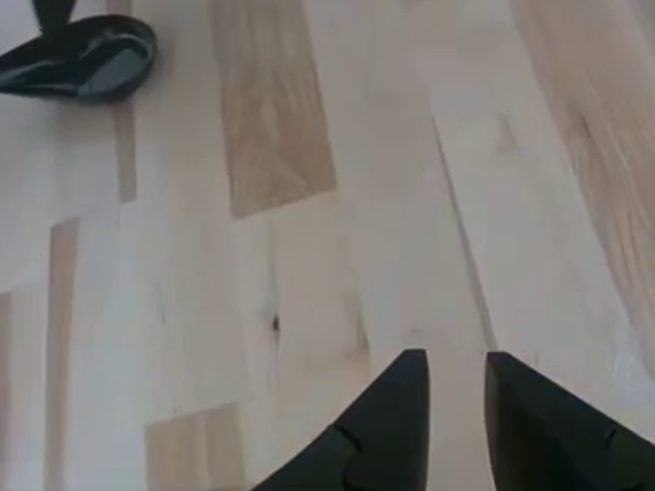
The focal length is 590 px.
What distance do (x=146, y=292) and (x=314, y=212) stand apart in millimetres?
78

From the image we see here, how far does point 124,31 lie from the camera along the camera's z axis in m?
0.310

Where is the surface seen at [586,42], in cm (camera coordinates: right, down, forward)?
(10.2, -8.0, 22.5)

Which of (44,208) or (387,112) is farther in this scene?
(44,208)

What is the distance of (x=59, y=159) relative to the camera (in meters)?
0.304

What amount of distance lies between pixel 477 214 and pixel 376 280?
44 mm

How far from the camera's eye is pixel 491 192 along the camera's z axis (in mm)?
216

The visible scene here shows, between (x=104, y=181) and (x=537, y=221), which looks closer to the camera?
(x=537, y=221)

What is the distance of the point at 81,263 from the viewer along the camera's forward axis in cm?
27.3

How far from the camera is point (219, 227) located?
254 mm

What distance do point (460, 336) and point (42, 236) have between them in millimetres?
198

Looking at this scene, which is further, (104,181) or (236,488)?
(104,181)

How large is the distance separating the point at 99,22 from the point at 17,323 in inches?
5.97

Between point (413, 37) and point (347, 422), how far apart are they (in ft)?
0.707

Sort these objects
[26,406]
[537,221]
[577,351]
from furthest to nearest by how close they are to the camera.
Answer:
[26,406] > [537,221] > [577,351]

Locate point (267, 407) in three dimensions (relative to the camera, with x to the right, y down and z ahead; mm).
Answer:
(-21, 59, 215)

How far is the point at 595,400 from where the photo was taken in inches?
6.89

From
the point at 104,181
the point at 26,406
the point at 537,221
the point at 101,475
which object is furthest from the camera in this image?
the point at 104,181

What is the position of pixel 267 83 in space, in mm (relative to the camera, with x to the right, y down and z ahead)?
(-26, -73, 276)

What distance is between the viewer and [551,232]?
0.660ft

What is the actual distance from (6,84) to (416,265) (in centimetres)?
22.4

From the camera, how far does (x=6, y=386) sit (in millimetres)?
262

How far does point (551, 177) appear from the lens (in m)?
0.209
